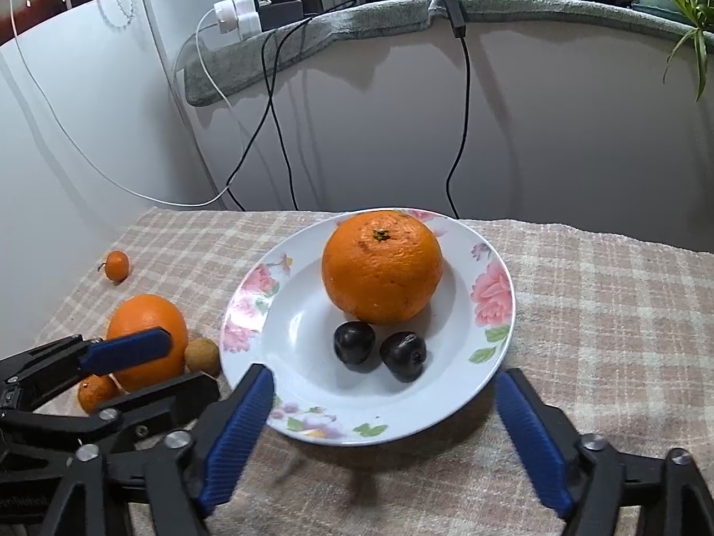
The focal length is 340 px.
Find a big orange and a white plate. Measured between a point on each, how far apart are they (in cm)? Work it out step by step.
Big orange: pixel (382, 266), depth ~ 18.0 cm
White plate: pixel (291, 341), depth ~ 21.6 cm
Offset across the image ~ 7.5 cm
Depth offset = 21.6 - 18.0 = 3.6 cm
Straight-line distance = sqrt(offset across the image**2 + depth offset**2) = sqrt(7.5**2 + 3.6**2) = 8.3 cm
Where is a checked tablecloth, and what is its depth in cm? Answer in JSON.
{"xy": [630, 330], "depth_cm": 18.0}
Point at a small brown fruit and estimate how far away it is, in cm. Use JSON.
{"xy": [203, 355], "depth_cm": 20.4}
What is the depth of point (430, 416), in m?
0.141
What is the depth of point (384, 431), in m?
0.141
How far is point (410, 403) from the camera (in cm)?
15.9
